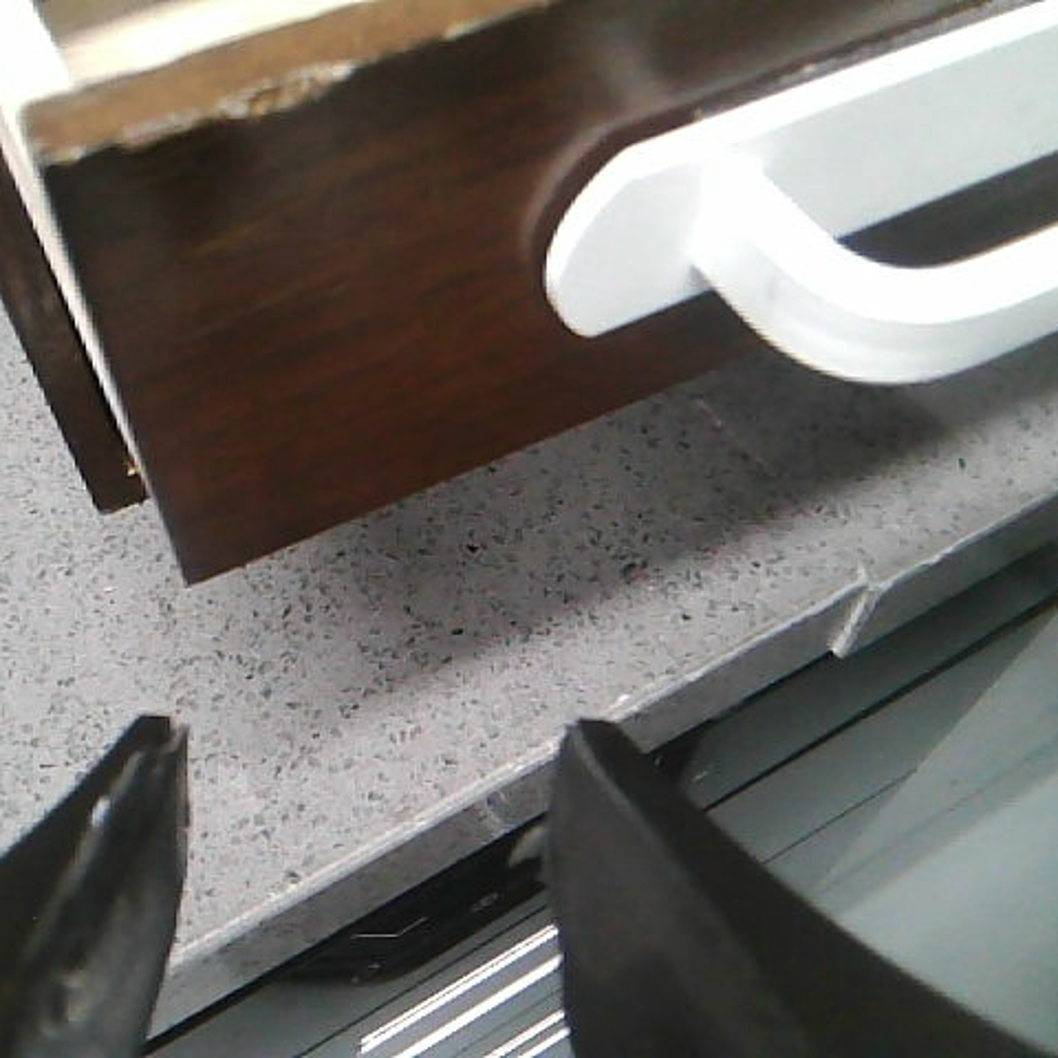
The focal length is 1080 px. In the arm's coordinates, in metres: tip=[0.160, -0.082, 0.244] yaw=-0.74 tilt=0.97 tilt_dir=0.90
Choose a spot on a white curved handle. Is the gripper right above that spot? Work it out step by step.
White curved handle: at (807, 221)
Where the gripper would land: (410, 1021)
Gap right in the image ≈ 0.054 m
Gap up in the image ≈ 0.063 m
Image right, in the arm's axes = (cos(yaw), sin(yaw)) = (cos(-0.74), sin(-0.74)) = (0.738, -0.674)
Image up, in the arm's axes = (-sin(yaw), cos(yaw)) = (0.674, 0.738)
Move = gap right × image right + gap up × image up = 0.054 × (0.738, -0.674) + 0.063 × (0.674, 0.738) = (0.082, 0.010) m
New position = tip + move = (0.160, -0.082) + (0.082, 0.010) = (0.242, -0.072) m
Distance to move = √(0.082² + 0.010²) = 0.083 m
Lined up (within 0.02 m)? 0.083 ≥ 0.02, so no
